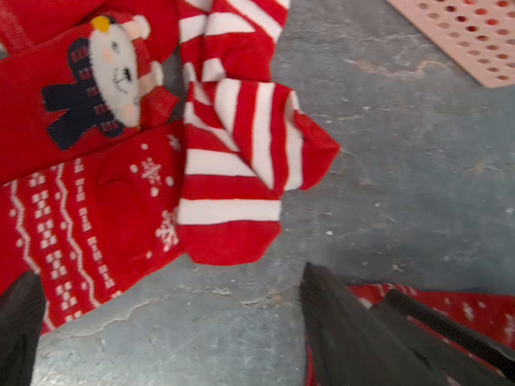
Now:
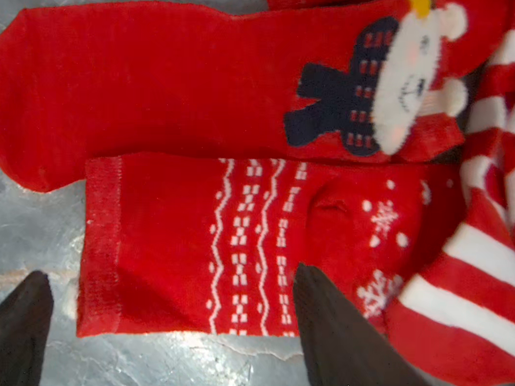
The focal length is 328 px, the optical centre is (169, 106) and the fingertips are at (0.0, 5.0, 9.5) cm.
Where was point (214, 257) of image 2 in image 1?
[29, 265]
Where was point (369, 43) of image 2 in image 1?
[76, 58]
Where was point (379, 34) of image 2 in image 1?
[78, 50]
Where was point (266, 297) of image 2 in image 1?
[88, 274]
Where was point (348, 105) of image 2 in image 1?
[89, 104]
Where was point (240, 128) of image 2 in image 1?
[17, 154]
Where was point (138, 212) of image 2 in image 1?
out of view
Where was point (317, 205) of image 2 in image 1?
[100, 184]
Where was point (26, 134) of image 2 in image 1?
out of view
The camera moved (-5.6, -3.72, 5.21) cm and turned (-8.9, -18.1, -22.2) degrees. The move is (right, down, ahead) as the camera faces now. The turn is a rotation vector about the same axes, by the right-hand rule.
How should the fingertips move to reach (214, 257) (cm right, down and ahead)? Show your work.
Match in image 1: (29, 265)
Lens distortion: small
Without the rotation = (29, 265) rotated by (8.9, 18.1, 22.2) degrees = (109, 159)
Parallax in x = 109 - 214 = -105 px
Pixels from centre = 109 - 169 = -60 px
Depth = (focal length * move right - pixels from centre * move ahead) / parallax = (328 * (-5.6) - (-60) * 5.21) / (-105) = (-1836.8 - (-312.6)) / (-105) = -1524.2 / (-105) = 14.5 cm
Right of the camera: about 2.0 cm
Down from the camera: about 6.3 cm
Offset = (right, down, depth) - fingertips = (2.0, 6.3, 14.5) - (0.0, 5.0, 9.5) = (2.0, 1.3, 5.0) cm
If I closed now, would that point be between the fingertips? no
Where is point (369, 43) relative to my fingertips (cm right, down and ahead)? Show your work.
Match in image 1: (76, 58)
Lens distortion: small
Without the rotation = (76, 58) rotated by (8.9, 18.1, 22.2) degrees = (213, -5)
Parallax in x = 213 - 369 = -156 px
Pixels from centre = 213 - 169 = 44 px
Depth = (focal length * move right - pixels from centre * move ahead) / parallax = (328 * (-5.6) - 44 * 5.21) / (-156) = (-1836.8 - 229.24) / (-156) = -2066.04 / (-156) = 13.2 cm
Right of the camera: about 8.0 cm
Down from the camera: about -2.4 cm
Offset = (right, down, depth) - fingertips = (8.0, -2.4, 13.2) - (0.0, 5.0, 9.5) = (8.0, -7.4, 3.7) cm
If I closed now, would that point be between the fingertips? no
